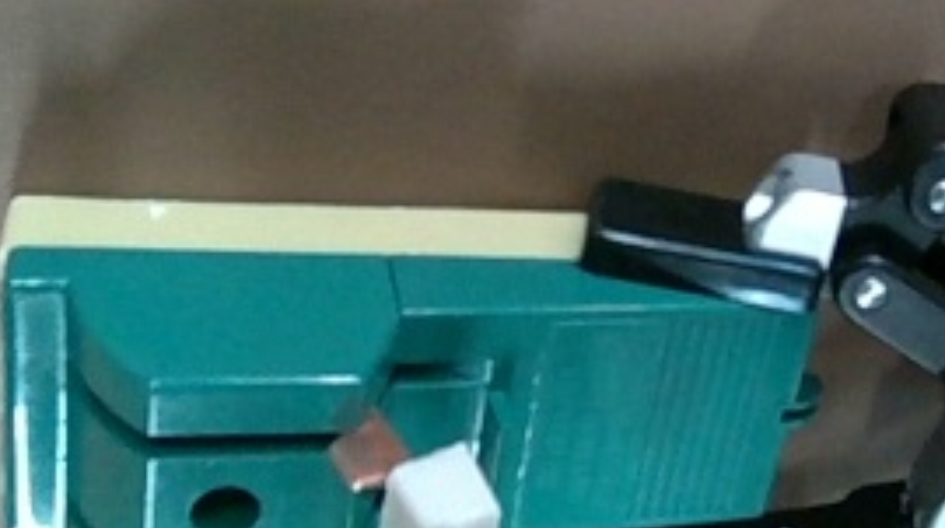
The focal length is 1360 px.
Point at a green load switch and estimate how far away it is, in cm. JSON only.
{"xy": [215, 358], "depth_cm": 17.2}
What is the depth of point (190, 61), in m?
0.20
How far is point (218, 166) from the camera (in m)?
0.20
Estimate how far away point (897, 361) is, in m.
0.26
